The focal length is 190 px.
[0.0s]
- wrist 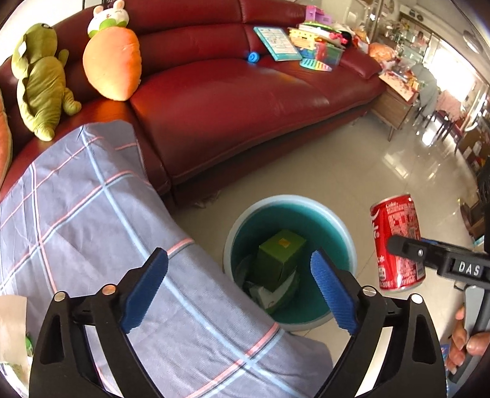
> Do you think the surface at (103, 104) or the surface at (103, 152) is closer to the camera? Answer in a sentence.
It's the surface at (103, 152).
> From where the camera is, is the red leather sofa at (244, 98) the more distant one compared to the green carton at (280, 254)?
yes
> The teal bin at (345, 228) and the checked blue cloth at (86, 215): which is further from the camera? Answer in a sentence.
The teal bin is the farther one.
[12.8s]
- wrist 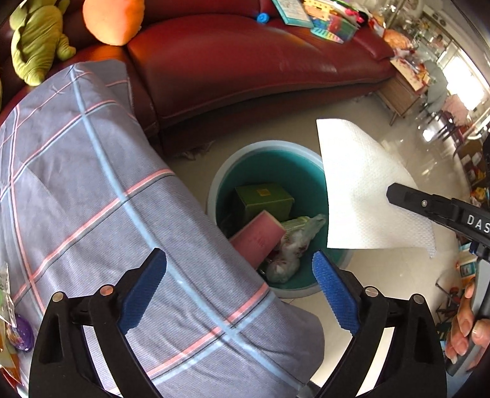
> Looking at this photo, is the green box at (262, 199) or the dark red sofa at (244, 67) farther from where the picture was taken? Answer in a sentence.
The dark red sofa is further away.
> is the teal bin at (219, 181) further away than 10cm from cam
yes
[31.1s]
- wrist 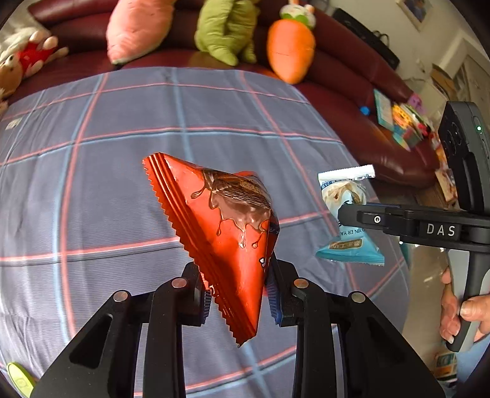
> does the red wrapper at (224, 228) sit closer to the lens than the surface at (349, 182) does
yes
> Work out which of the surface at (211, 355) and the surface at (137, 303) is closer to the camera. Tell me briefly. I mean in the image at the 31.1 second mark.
The surface at (137, 303), by the look of it.
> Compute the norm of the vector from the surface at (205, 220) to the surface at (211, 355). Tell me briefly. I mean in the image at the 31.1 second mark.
About 14.7cm.
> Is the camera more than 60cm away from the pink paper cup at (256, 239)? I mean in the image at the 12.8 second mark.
no
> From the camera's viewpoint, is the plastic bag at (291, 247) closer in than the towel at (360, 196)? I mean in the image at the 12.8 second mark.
no
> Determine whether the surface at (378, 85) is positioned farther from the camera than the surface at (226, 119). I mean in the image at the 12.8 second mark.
yes
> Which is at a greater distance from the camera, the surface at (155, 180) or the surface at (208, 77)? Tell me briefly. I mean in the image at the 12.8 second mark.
the surface at (208, 77)
